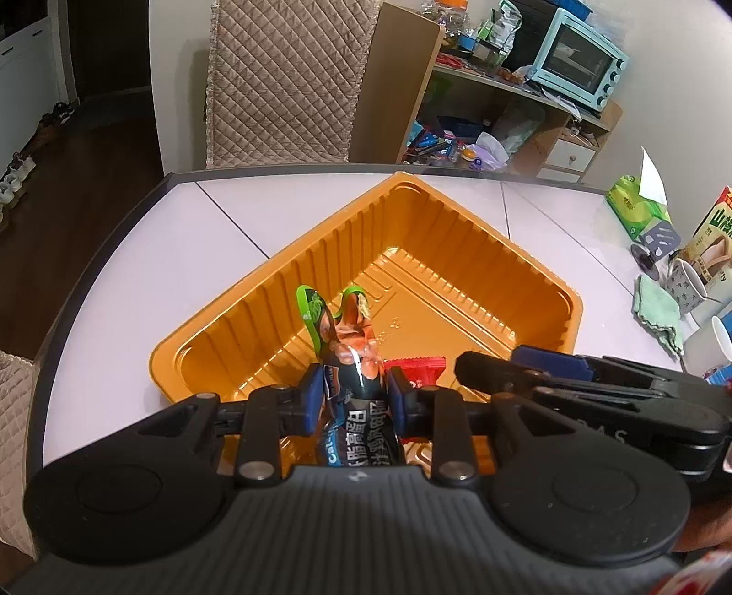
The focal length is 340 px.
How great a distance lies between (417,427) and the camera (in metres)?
0.10

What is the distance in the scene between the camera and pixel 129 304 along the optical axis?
0.24 meters

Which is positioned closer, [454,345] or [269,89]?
[454,345]

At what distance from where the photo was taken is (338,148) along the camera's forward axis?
3.264 feet

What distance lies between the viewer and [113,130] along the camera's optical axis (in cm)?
156.6

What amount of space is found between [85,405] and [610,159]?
5.279ft

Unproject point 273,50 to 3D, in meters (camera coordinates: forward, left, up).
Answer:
(0.704, 0.218, 0.617)

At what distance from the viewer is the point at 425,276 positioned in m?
0.32

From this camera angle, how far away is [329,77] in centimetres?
80.2

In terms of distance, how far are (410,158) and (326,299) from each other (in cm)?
79.9

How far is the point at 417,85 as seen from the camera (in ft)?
2.46

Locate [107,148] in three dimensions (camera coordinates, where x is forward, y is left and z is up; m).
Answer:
(1.459, 1.458, 0.820)

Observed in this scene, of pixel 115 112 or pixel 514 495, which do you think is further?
pixel 115 112

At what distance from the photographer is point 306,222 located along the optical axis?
13.33 inches

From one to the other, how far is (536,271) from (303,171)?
280 millimetres

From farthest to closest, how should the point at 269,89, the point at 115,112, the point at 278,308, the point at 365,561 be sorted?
the point at 115,112 → the point at 269,89 → the point at 278,308 → the point at 365,561

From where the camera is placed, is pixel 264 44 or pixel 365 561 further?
pixel 264 44

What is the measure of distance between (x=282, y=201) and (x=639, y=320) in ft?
1.70

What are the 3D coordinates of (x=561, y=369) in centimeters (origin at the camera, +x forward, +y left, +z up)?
(17.2, -12.1, -4.7)

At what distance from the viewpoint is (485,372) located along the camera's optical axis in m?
0.15

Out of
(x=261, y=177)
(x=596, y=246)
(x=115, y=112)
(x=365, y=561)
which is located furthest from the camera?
(x=115, y=112)

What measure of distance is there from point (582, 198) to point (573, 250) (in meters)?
0.21
